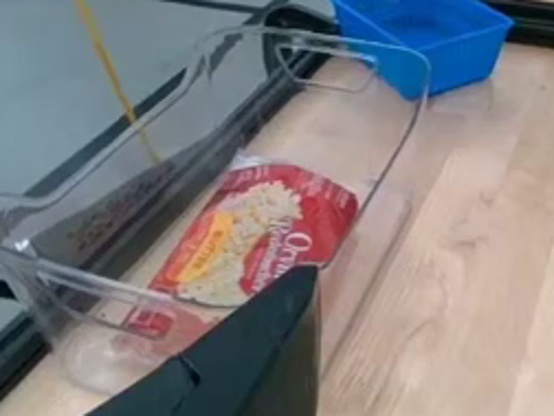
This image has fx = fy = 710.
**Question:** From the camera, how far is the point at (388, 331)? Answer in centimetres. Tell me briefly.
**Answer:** In camera coordinates, the point at (388, 331) has a depth of 40.9 cm.

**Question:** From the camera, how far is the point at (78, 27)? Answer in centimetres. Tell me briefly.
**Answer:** In camera coordinates, the point at (78, 27) has a depth of 287.5 cm.

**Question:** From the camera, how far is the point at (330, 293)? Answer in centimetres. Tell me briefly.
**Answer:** In camera coordinates, the point at (330, 293) has a depth of 43.2 cm.

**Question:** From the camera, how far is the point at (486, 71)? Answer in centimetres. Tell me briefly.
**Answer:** In camera coordinates, the point at (486, 71) has a depth of 61.7 cm.

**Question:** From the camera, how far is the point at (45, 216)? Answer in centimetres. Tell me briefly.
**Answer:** In camera coordinates, the point at (45, 216) has a depth of 43.2 cm.

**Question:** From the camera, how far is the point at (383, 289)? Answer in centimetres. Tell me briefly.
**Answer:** In camera coordinates, the point at (383, 289) has a depth of 43.5 cm.

